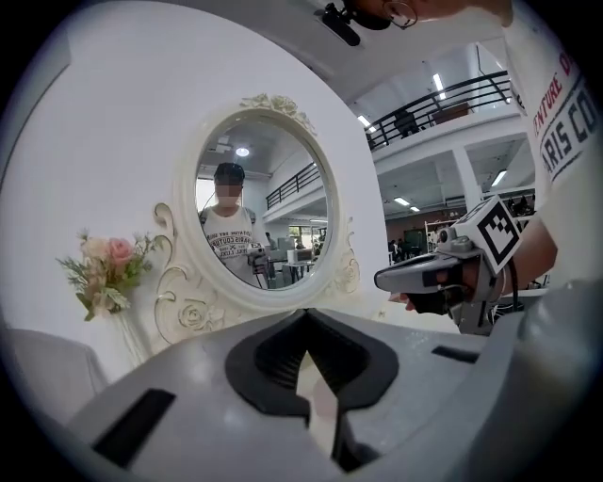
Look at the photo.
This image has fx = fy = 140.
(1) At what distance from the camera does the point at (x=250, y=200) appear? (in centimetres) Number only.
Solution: 37.2
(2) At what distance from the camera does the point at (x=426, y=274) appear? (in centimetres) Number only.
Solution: 13.0
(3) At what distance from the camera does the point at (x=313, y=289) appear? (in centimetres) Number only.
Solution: 42.4
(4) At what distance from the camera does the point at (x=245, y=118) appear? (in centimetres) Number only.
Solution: 35.2
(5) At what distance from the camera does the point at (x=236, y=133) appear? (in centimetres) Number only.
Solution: 34.8
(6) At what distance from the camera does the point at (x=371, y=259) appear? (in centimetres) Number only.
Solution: 69.8
